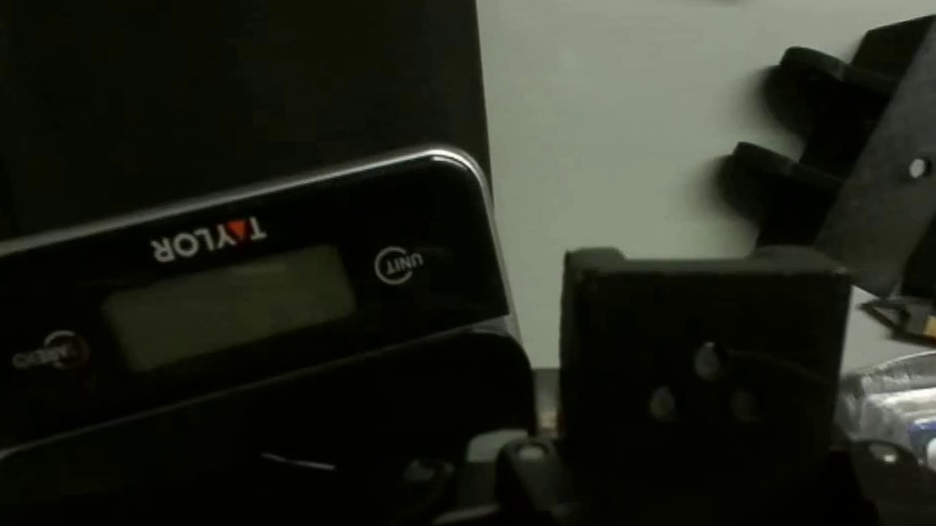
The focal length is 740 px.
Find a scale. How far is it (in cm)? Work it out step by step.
Pixel: (148, 311)
Opposite edges: (193, 201), (237, 391)
Size in the image = √((237 - 193)² + (391 - 201)²) = 195 px
True size ≈ 5.2 cm
Depth = focal length × true size / size in the image = 740 × 5.2 / 195 = 19.7 cm
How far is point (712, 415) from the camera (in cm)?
13.1
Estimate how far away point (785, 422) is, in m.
0.133
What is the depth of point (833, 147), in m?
0.233
